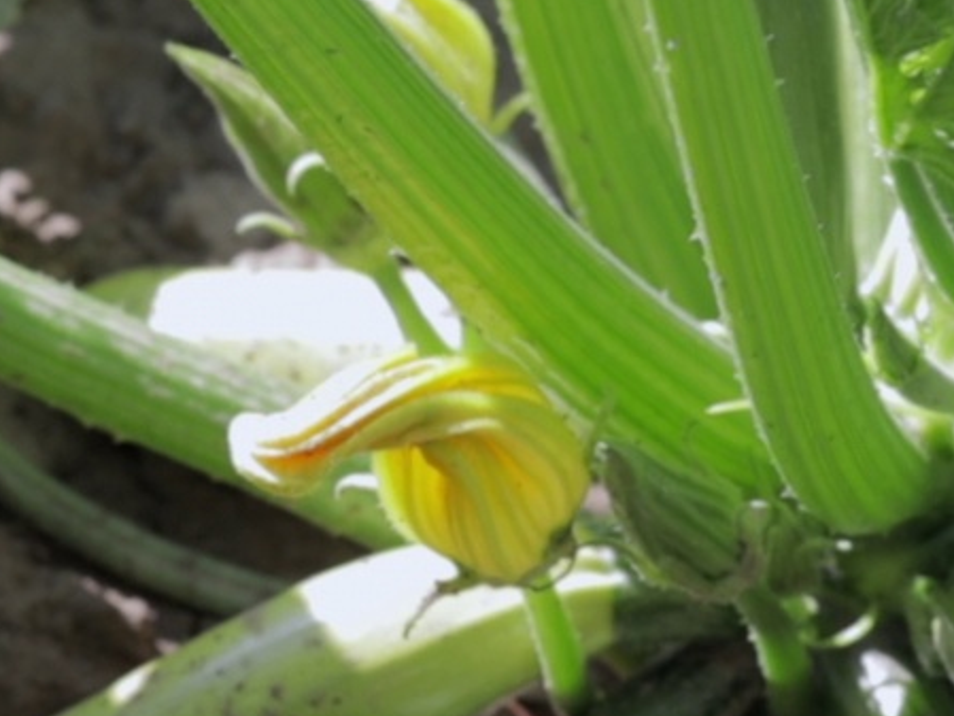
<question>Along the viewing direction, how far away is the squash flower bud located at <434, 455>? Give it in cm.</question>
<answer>roughly 73.8 cm</answer>
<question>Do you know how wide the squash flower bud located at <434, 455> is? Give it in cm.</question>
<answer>roughly 3.3 cm</answer>
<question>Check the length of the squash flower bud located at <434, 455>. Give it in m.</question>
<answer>roughly 0.062 m</answer>
